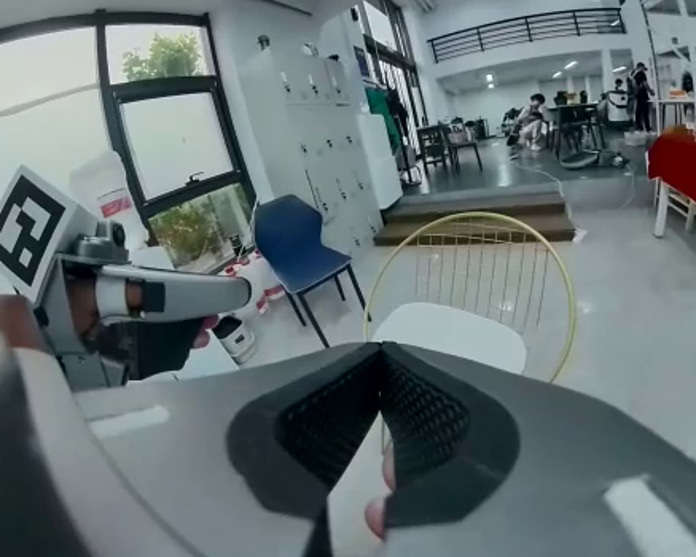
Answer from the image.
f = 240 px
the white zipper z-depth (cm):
Can't see any white zipper
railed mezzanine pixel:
(545, 29)
